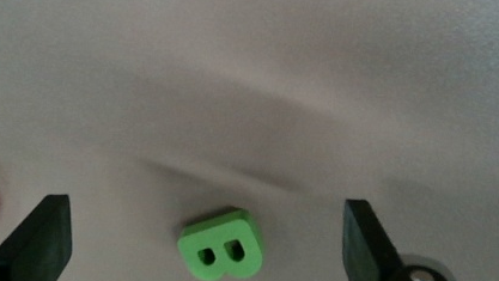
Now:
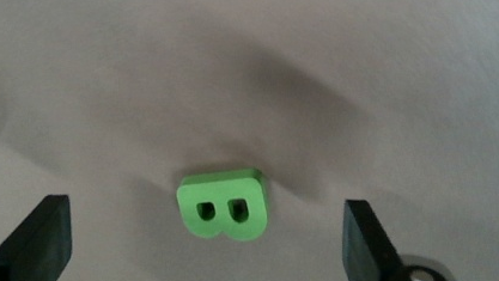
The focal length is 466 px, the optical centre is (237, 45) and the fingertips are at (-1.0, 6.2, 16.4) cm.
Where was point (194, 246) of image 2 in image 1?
out of view
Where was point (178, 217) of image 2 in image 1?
[183, 267]
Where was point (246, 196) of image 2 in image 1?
[239, 236]
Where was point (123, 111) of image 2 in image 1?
[120, 180]
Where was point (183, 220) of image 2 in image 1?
[188, 269]
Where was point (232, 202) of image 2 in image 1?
[228, 244]
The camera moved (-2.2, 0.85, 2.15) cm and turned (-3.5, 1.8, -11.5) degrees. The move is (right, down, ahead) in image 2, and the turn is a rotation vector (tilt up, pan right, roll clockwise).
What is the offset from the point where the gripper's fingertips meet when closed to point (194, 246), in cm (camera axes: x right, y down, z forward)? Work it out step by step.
Same point in image 1: out of view, so can't triangulate
Depth ~ 18.0 cm
Right of the camera = (x - centre x) * depth / focal length = (194 - 237) * 18.0 / 466 = -1.7 cm
Down from the camera = (y - centre y) * depth / focal length = (246 - 45) * 18.0 / 466 = 7.8 cm
Offset = (right, down, depth) - fingertips = (-1.7, 7.8, 18.0) - (-1.0, 6.2, 16.4) = (-0.7, 1.6, 1.6) cm
Between the fingers? maybe
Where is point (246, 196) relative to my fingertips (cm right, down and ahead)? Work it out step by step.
Same point in image 1: (239, 236)
Lens distortion: small
Corrected for the turn = (239, 236) rotated by (3.5, -1.8, 11.5) degrees = (190, 199)
Disparity in x = 190 - 246 = -56 px
Pixels from centre = 190 - 237 = -47 px
Depth = (focal length * move right - pixels from centre * move ahead) / disparity = (466 * (-2.2) - (-47) * 2.15) / (-56) = (-1025.2 - (-101.05)) / (-56) = -924.15 / (-56) = 16.5 cm
Right of the camera = (x - centre x) * depth / focal length = (246 - 237) * 16.5 / 466 = 0.3 cm
Down from the camera = (y - centre y) * depth / focal length = (196 - 45) * 16.5 / 466 = 5.3 cm
Offset = (right, down, depth) - fingertips = (0.3, 5.3, 16.5) - (-1.0, 6.2, 16.4) = (1.3, -0.9, 0.1) cm
Between the fingers? yes
